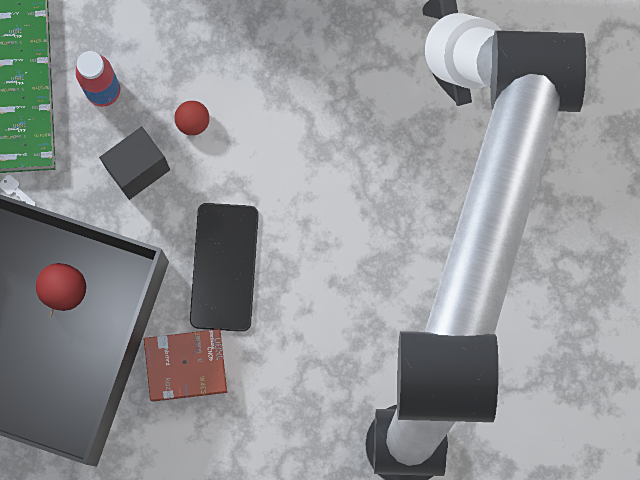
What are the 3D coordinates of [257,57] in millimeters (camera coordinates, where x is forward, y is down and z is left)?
(2366, -224, 77)

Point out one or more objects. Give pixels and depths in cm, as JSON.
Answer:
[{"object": "bottle", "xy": [97, 79], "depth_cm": 224.3}, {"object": "key", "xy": [14, 188], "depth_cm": 233.9}]

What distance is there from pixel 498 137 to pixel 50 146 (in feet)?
2.560

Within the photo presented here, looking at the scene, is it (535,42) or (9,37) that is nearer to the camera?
(535,42)

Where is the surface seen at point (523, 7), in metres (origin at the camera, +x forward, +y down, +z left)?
(2.376, -0.287, -0.251)

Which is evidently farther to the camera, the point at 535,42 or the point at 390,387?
the point at 390,387

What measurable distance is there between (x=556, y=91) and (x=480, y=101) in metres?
0.618

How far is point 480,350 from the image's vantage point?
1.585 metres

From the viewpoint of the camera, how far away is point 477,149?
235.1 centimetres

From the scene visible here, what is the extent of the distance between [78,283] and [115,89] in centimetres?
24.0

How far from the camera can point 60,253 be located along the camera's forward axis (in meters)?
2.329

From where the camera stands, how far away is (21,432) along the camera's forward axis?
229.9 cm

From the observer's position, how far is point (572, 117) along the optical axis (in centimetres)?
235.7

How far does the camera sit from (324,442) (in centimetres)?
230.2

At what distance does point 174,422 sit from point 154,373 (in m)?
0.068

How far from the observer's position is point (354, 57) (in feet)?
7.764

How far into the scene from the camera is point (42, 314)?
91.28 inches
